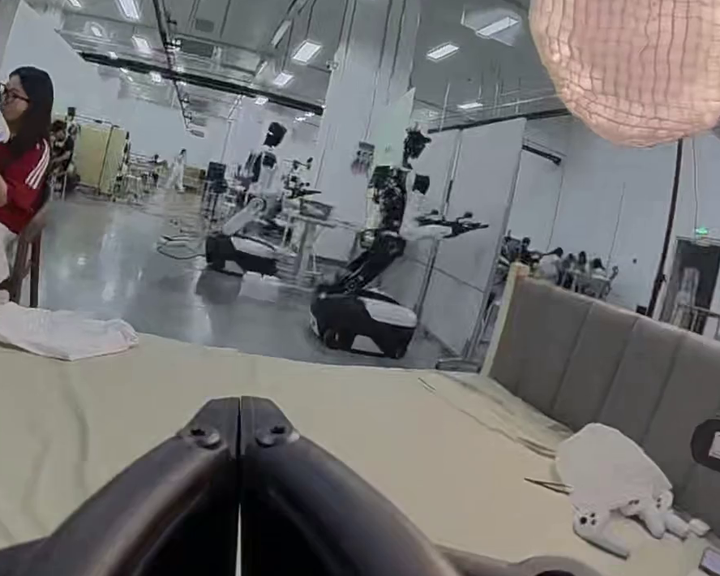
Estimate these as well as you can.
How far back from the lens is pixel (538, 488), in m? No need to be exact.
0.9
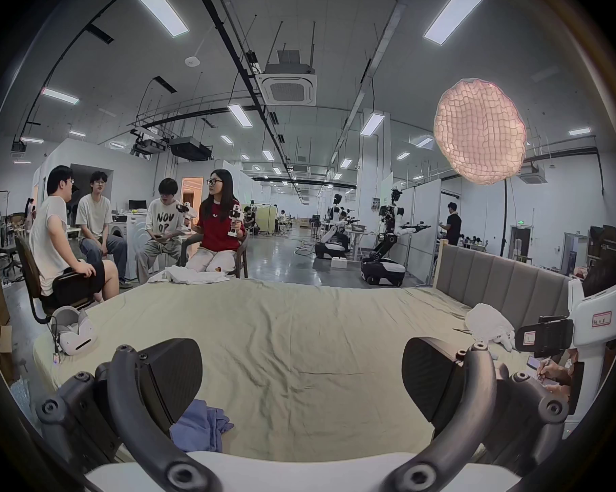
How far back from the lens is pixel (388, 143), in m? No need to be exact.
5.9
